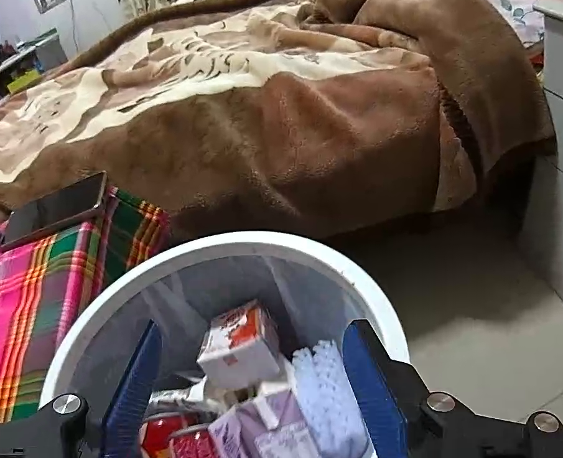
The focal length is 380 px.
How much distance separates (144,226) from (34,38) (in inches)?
103.93

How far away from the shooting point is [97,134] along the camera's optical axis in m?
0.65

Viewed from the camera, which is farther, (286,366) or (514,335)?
(514,335)

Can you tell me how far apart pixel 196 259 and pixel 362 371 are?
21.6 centimetres

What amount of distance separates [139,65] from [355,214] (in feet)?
2.93

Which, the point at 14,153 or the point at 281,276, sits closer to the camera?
the point at 281,276

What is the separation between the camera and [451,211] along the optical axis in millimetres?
663

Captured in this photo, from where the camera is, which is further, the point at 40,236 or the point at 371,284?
the point at 40,236

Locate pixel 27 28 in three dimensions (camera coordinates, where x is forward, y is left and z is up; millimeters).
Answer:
(2022, 1776, 1455)

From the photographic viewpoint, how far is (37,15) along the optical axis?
6.553ft

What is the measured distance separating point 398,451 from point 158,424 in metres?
0.23

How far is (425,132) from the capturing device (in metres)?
0.58

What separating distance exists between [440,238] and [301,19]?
30.50 inches

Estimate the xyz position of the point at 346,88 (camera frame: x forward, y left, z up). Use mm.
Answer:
(605, -111, 233)

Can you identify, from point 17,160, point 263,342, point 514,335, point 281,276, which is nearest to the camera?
point 263,342

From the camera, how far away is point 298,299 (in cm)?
29.4

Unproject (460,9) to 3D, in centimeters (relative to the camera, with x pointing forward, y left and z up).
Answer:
(53.4, -31.7, 37.7)

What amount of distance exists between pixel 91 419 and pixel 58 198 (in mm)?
429

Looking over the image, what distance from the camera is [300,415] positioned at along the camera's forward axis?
0.628ft

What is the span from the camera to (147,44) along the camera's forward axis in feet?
4.15

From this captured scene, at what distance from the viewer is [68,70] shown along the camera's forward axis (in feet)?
4.53

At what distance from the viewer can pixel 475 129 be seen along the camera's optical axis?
55.1 centimetres

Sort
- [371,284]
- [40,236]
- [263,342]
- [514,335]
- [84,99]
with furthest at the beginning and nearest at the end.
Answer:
[84,99], [514,335], [40,236], [263,342], [371,284]
